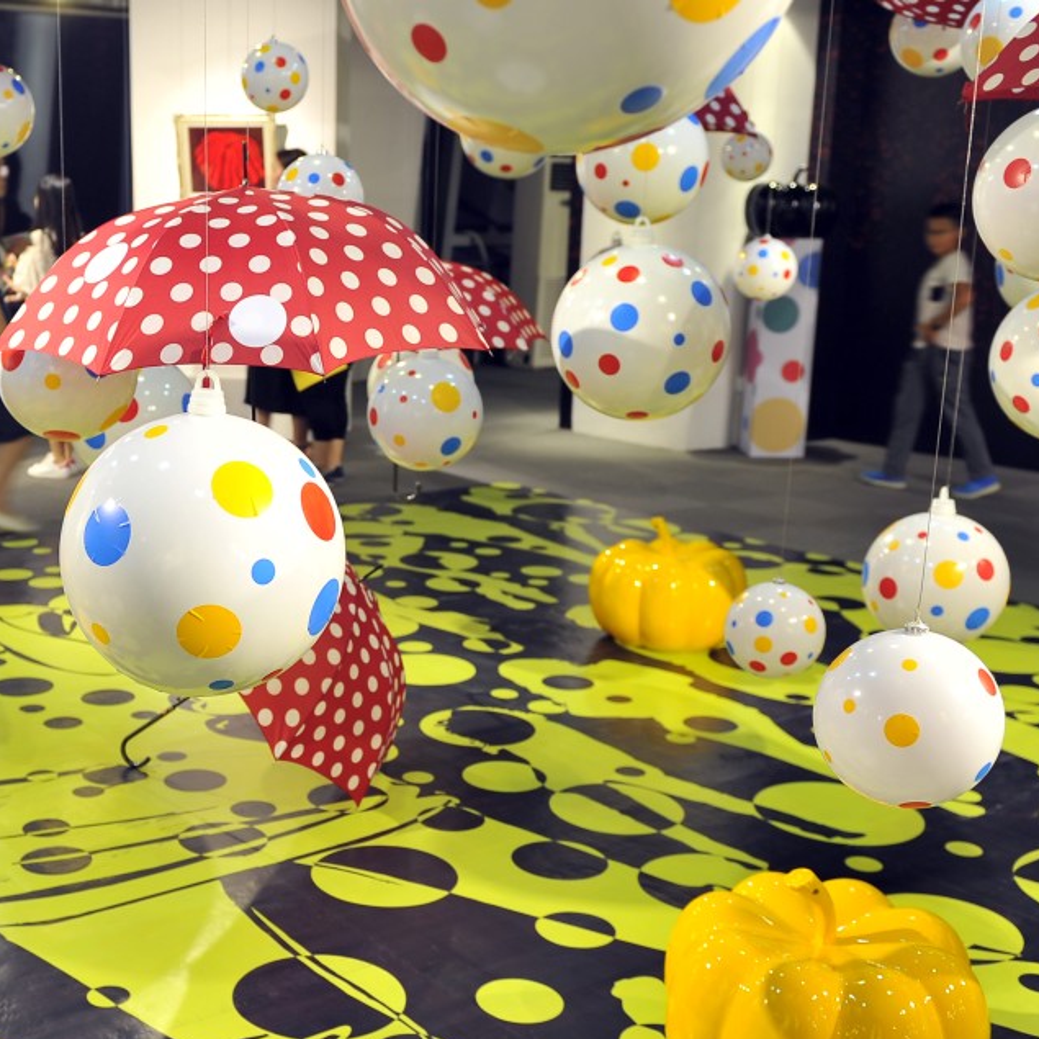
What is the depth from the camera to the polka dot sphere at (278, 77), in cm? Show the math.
Edges: (274, 38), (274, 114)
Real size across the view ≈ 27.6 cm
Size in pixels = 114 − 38 = 76 px
Focal length ≈ 1640 px
Distance = focal length × real size / size in pixels = 1640 × 27.6 / 76 = 595.6 cm
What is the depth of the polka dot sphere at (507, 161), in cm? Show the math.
Edges: (460, 144), (543, 165)
Real size across the view ≈ 22.9 cm
Size in pixels = √((543 − 460)² + (165 − 144)²) = 86 px
Distance = focal length × real size / size in pixels = 1640 × 22.9 / 86 = 436.7 cm
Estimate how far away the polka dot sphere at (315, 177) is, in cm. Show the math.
Edges: (277, 183), (364, 193)
Real size across the view ≈ 26.2 cm
Size in pixels = √((364 − 277)² + (193 − 183)²) = 88 px
Distance = focal length × real size / size in pixels = 1640 × 26.2 / 88 = 488.3 cm
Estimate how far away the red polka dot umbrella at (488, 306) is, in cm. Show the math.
Edges: (444, 261), (545, 338)
Real size across the view ≈ 32.1 cm
Size in pixels = √((545 − 444)² + (338 − 261)²) = 127 px
Distance = focal length × real size / size in pixels = 1640 × 32.1 / 127 = 414.5 cm
